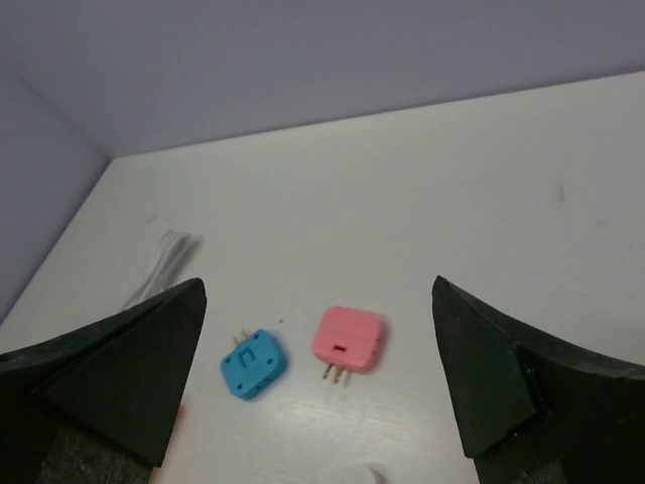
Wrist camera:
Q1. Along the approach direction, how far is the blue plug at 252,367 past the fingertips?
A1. The blue plug at 252,367 is 78 mm ahead.

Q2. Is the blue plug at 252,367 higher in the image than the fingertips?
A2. No.

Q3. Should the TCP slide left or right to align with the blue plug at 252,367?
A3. The blue plug at 252,367? left.

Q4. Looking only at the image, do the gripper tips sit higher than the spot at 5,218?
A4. No.

